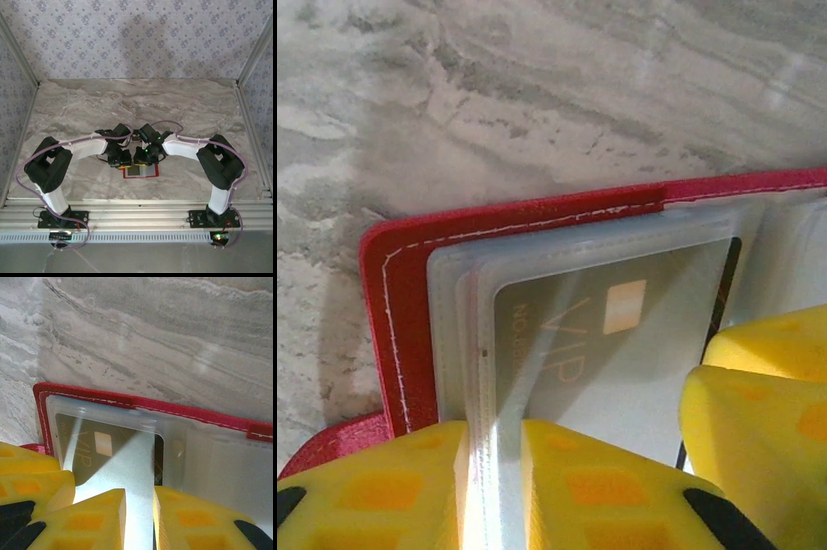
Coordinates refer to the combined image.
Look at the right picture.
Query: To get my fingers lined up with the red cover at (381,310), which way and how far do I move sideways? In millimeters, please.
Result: Roughly 19 mm left for the red cover at (381,310).
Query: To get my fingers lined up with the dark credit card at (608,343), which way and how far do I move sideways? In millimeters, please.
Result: Roughly 23 mm right for the dark credit card at (608,343).
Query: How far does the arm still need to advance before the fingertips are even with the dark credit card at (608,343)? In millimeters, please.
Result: 9 mm.
